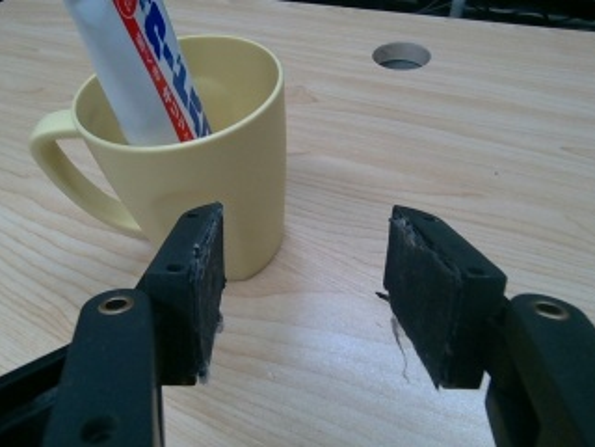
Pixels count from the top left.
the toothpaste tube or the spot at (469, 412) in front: toothpaste tube
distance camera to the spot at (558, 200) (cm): 24.5
